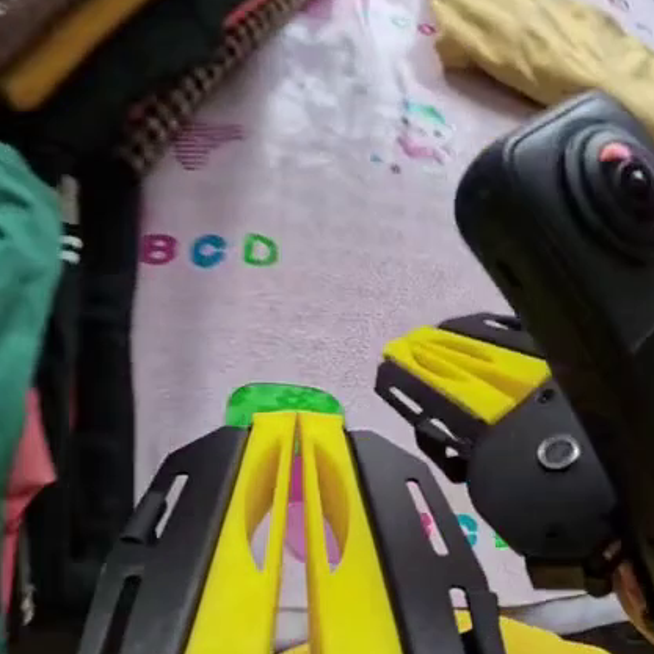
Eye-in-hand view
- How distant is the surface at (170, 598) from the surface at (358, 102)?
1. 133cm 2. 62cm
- 2.
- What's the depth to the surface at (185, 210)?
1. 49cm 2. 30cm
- 1.
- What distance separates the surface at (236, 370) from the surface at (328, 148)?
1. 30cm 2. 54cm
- 1.
